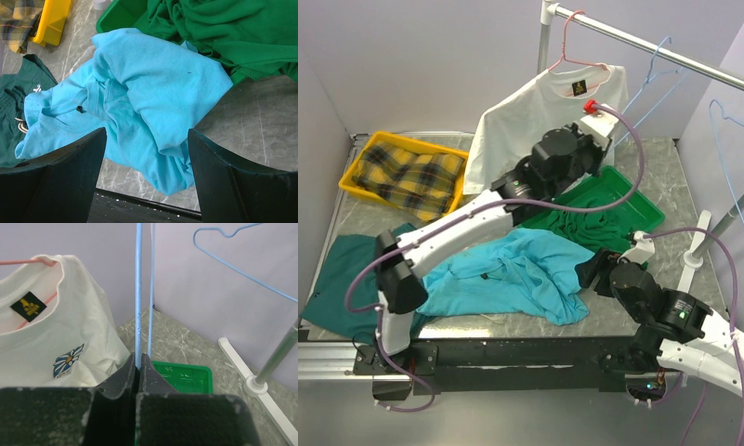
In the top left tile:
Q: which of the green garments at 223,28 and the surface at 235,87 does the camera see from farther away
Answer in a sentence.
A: The farther one is the surface at 235,87.
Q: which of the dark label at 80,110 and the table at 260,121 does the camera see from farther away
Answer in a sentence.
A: The farther one is the dark label.
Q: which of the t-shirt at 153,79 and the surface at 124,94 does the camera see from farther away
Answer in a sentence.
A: The farther one is the surface at 124,94.
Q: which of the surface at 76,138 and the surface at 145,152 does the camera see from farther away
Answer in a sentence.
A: The farther one is the surface at 76,138.
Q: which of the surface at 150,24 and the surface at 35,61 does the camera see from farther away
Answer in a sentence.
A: The farther one is the surface at 35,61.
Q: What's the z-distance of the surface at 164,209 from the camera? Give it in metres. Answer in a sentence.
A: The camera is 0.293 meters from the surface at 164,209.
